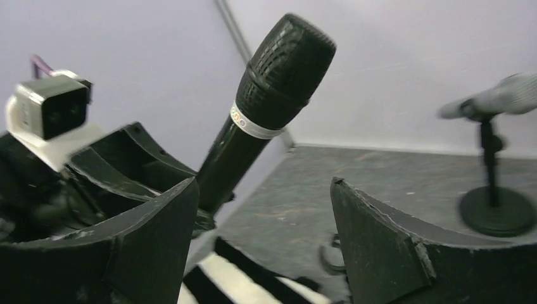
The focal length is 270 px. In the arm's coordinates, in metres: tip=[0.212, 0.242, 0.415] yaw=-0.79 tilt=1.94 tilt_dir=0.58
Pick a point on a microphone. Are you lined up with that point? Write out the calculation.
Microphone: pixel (287, 64)
Where the gripper would land if lowered vertically: below the picture
Error right in the picture ≈ 0.037 m
Error up in the picture ≈ 0.028 m
Picture right, in the arm's axes = (cos(yaw), sin(yaw)) = (cos(-0.79), sin(-0.79)) = (0.704, -0.710)
Picture up, in the arm's axes = (-sin(yaw), cos(yaw)) = (0.710, 0.704)
Move = error right × picture right + error up × picture up = 0.037 × (0.704, -0.710) + 0.028 × (0.710, 0.704) = (0.046, -0.007) m
New position = tip + move = (0.212, 0.242) + (0.046, -0.007) = (0.258, 0.235) m
Length of the move = √(0.046² + (-0.007)²) = 0.047 m
Lined up (within 0.02 m)? 0.047 ≥ 0.02, so no
